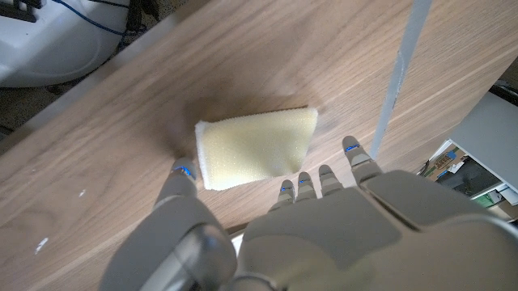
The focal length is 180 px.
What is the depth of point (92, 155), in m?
0.124
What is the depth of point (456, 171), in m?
1.402
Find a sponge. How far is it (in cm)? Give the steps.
Location: (252, 145)
Opposite edges: (198, 157), (309, 142)
Apparent span = √((309 − 198)² + (157 − 142)²) = 112 px
Physical span ≈ 10.6 cm
Depth = focal length × physical span ÷ apparent span = 180 × 10.6 ÷ 112 = 17.0 cm
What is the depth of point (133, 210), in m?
0.179
